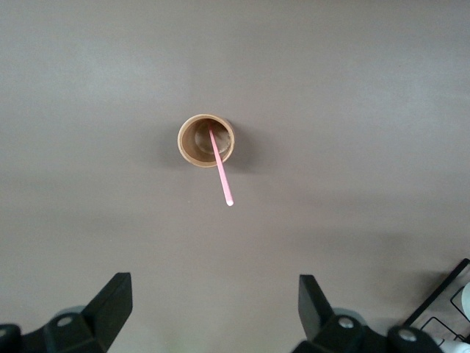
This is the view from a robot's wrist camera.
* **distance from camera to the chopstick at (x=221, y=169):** 40 centimeters.
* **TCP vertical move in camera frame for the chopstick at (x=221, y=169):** Up.
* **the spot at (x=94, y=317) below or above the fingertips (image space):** Below.
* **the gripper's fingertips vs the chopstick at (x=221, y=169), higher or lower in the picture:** Lower.
